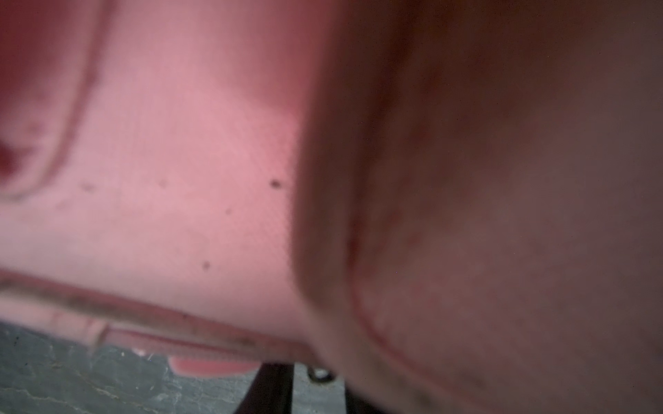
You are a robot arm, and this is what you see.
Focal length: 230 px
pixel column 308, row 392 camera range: 5.7 in
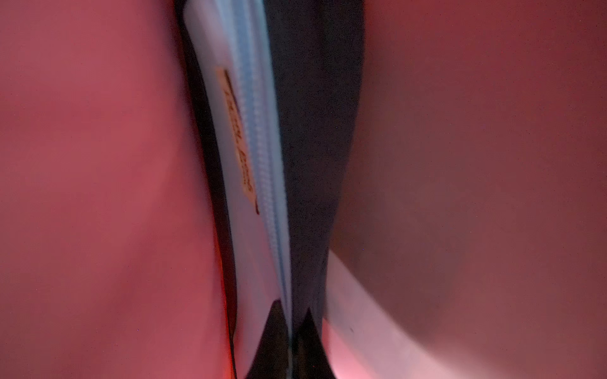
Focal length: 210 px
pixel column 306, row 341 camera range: 2.8 in
